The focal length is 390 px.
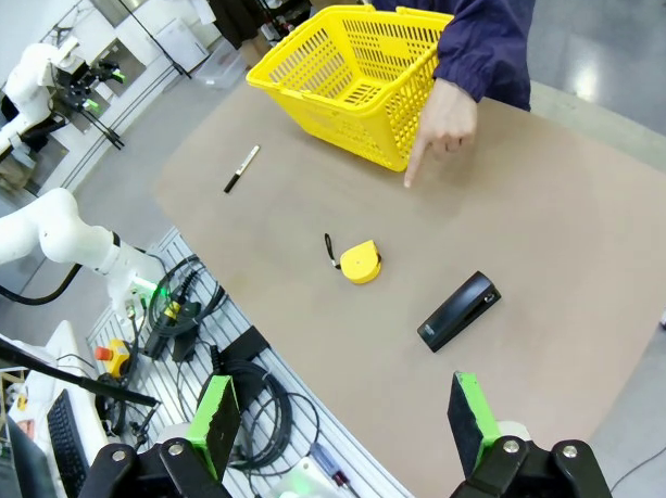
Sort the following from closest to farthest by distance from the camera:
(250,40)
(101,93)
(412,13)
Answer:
1. (412,13)
2. (250,40)
3. (101,93)

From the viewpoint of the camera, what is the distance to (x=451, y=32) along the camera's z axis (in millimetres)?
503

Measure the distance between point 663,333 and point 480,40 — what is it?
1.223 meters

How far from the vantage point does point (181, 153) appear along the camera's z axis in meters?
1.070

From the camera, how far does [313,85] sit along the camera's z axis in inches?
31.42

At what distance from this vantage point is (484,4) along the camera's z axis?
478mm

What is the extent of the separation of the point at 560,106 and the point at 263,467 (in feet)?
6.423

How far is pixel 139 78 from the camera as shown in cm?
357.9

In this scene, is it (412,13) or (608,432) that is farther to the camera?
(608,432)

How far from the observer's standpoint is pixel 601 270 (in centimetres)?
44.5

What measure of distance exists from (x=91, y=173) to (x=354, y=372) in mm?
4214

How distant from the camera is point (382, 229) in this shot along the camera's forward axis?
2.076 ft

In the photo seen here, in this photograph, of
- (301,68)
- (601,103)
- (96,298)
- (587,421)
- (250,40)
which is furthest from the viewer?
(96,298)

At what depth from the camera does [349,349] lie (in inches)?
21.86

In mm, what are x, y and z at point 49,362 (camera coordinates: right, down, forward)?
(-874, 343, 952)

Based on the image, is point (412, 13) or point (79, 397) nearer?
point (412, 13)

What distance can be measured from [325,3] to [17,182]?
3.384 metres

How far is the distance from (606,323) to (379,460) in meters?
0.343

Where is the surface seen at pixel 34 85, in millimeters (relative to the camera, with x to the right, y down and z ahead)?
(-703, -391, 676)

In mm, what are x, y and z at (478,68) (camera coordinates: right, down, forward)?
(206, -259, 496)

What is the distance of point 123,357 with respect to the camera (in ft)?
2.973

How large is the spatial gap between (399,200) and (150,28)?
4032 mm

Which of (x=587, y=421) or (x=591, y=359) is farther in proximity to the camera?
(x=591, y=359)
